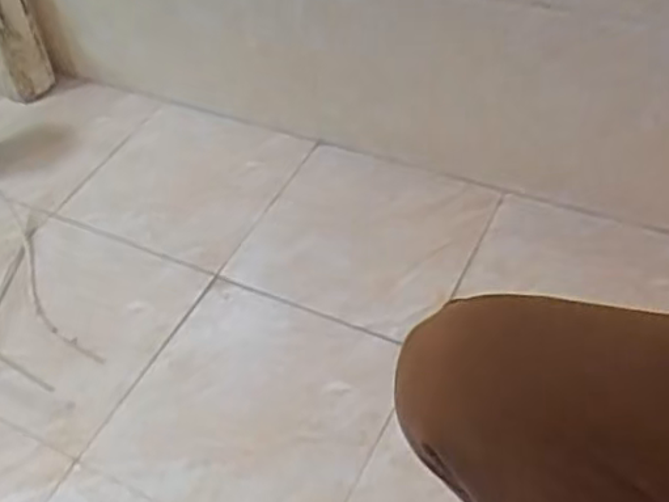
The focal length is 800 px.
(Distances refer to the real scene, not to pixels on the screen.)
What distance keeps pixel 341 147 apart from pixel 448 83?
21.7 centimetres

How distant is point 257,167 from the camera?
46.99 inches

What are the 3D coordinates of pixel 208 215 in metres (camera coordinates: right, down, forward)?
(-0.180, -0.051, 1.127)

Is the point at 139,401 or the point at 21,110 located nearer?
the point at 139,401

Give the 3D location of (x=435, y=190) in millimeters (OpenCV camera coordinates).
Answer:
(142, -85, 1129)

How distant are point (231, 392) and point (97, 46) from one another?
2.256 ft

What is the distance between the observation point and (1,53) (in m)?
1.259

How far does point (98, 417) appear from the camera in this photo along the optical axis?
92.6cm

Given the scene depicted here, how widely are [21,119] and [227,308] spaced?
56.9cm

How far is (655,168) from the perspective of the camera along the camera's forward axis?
99.7cm

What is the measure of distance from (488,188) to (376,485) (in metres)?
0.466

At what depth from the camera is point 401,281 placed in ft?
3.453

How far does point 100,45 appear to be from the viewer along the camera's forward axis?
4.274 feet

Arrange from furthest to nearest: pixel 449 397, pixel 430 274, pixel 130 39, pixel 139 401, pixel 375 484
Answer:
pixel 130 39
pixel 430 274
pixel 139 401
pixel 375 484
pixel 449 397

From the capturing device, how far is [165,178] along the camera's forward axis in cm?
117.9

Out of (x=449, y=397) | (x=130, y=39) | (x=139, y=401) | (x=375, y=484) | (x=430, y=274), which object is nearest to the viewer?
(x=449, y=397)

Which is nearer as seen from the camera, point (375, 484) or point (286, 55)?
point (375, 484)

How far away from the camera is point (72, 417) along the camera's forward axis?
0.925 m

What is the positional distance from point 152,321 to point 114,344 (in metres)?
0.055

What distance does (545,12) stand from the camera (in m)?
0.895

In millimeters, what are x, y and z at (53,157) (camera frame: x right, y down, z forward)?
(-437, -144, 1211)

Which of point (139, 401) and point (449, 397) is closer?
point (449, 397)

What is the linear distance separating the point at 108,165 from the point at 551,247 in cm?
65.3
